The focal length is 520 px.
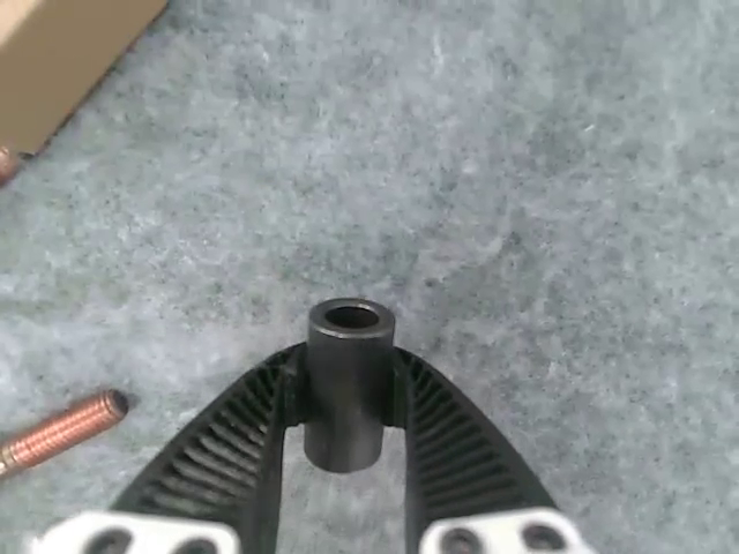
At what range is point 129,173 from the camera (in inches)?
5.63

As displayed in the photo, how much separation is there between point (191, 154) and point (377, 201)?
5.3 cm

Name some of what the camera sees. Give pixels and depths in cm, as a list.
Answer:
- loose copper bolt [59,428]: 13.6 cm
- black sleeve [349,398]: 11.4 cm

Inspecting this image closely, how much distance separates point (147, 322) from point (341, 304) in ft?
0.20

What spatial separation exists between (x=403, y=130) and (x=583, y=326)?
77 millimetres

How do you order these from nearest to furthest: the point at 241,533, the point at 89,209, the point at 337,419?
the point at 241,533, the point at 337,419, the point at 89,209

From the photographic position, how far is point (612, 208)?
0.15 m

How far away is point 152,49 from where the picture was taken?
14.2cm

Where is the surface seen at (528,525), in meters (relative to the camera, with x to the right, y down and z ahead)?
(0.022, 0.037, 0.078)

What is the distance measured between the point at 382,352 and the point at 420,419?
0.69 inches

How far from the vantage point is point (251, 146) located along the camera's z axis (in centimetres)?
14.5

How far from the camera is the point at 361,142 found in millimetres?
147

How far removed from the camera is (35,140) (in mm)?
134

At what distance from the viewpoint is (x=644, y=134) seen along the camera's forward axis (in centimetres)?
15.2

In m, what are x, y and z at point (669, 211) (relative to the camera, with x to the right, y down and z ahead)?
(0.085, -0.019, 0.153)

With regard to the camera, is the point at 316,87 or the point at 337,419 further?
the point at 316,87

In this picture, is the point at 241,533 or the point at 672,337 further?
the point at 672,337

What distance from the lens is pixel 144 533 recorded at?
0.07m
